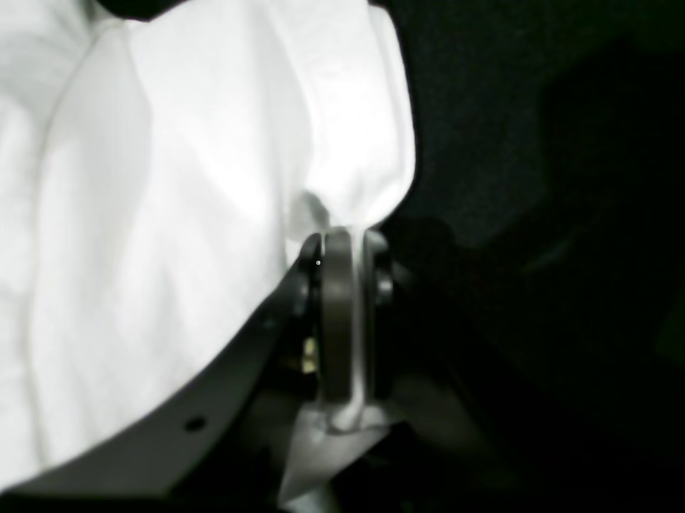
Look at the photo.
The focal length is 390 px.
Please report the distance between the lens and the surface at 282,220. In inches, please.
Depth: 4.6 in.

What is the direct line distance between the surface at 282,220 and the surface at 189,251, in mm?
approx 35 mm

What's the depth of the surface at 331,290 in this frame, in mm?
I'd say 89 mm.

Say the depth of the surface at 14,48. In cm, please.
Roughly 15.6 cm.

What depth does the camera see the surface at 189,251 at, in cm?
Depth: 12.9 cm.

